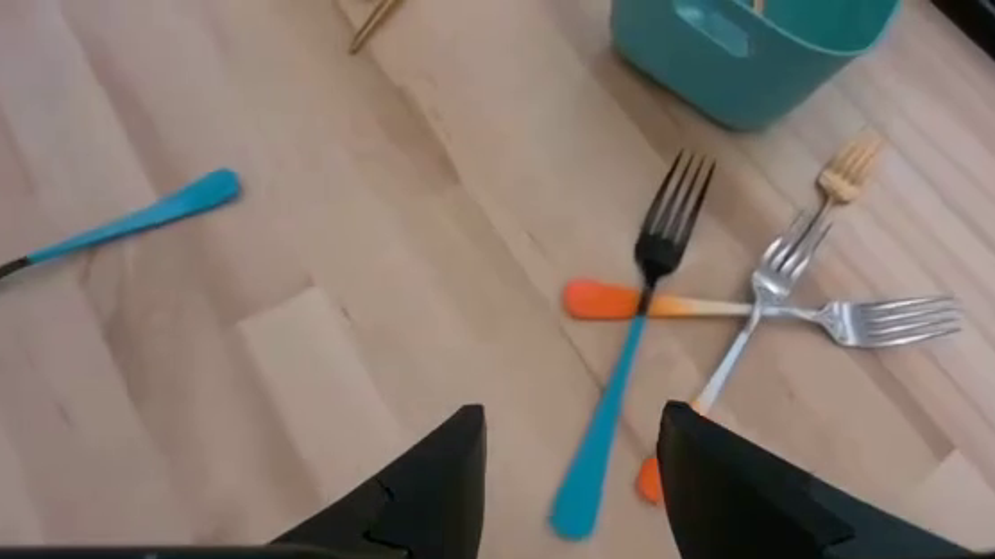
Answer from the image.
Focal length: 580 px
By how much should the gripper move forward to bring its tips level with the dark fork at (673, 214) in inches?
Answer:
around 9.0 inches
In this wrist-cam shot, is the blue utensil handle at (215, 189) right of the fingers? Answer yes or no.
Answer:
no
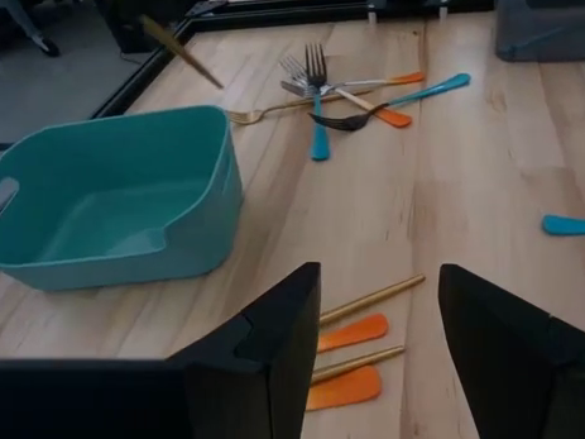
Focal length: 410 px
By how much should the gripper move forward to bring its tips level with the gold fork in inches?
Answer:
around 15.6 inches
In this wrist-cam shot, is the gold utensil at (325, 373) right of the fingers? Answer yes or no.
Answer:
no
